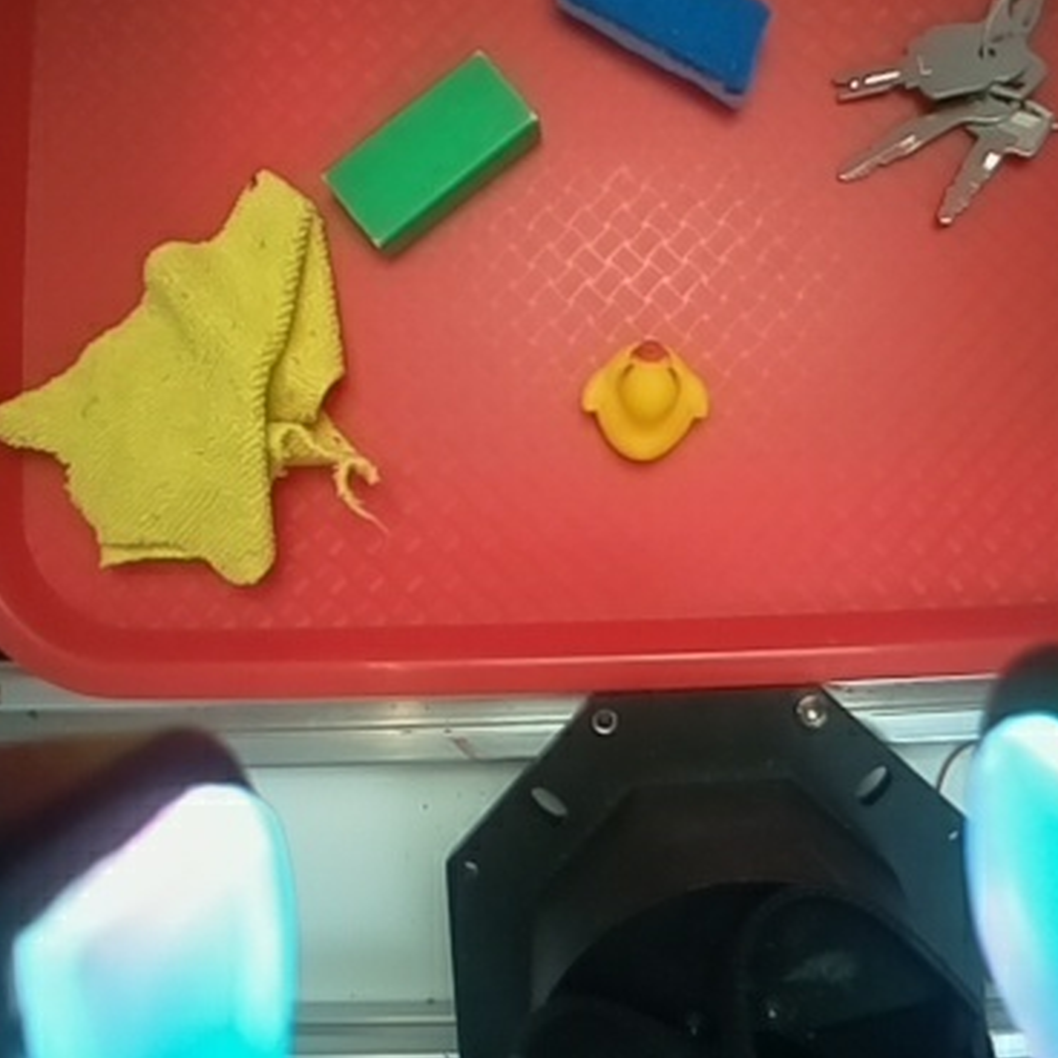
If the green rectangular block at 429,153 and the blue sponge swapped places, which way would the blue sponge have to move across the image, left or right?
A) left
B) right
A)
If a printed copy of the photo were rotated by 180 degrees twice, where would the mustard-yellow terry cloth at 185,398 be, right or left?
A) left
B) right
A)
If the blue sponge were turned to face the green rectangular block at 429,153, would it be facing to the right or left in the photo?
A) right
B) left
B)
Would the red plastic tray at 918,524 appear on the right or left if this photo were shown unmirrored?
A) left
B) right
B)
